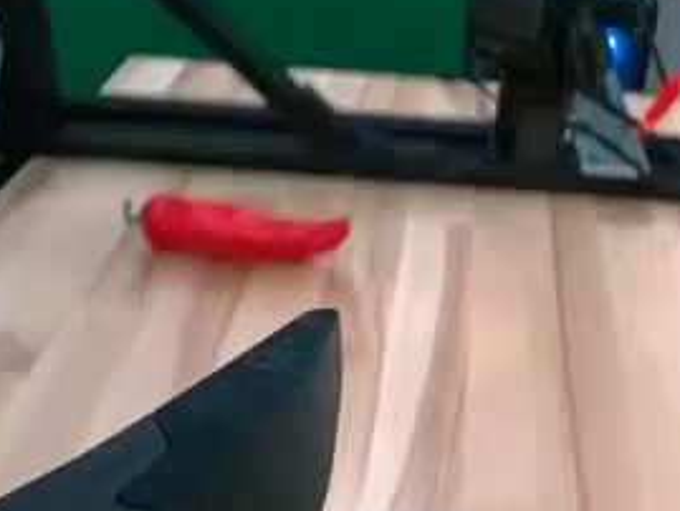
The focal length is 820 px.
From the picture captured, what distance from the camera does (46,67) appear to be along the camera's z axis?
23.80 inches

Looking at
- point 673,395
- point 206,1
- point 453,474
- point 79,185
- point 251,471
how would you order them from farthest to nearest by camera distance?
point 79,185 > point 206,1 > point 673,395 > point 453,474 > point 251,471

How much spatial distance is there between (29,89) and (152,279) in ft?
0.629

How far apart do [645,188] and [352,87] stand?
11.25 inches

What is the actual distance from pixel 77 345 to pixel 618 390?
0.285 m

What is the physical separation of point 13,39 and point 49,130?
2.77 inches

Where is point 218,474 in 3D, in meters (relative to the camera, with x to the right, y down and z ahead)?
(-0.009, 0.017, 0.069)

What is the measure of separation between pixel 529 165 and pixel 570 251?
0.081 metres

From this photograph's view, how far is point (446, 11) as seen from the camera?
1399mm

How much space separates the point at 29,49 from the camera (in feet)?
1.933

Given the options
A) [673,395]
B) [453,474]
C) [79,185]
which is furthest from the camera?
[79,185]

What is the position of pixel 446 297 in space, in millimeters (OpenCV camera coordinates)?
(64, 24, 486)

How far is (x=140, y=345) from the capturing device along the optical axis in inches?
18.17

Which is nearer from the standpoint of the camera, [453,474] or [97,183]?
[453,474]

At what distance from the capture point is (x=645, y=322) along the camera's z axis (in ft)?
1.517

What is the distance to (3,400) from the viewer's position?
16.94 inches

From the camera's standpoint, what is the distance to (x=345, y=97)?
0.714 metres

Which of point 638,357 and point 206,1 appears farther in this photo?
point 206,1

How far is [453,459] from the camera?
0.388m

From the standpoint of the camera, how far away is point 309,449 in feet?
0.304

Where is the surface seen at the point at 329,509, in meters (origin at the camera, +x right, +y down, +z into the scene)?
(-0.003, 0.110, 0.370)

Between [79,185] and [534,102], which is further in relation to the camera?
[79,185]

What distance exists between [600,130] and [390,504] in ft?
1.102
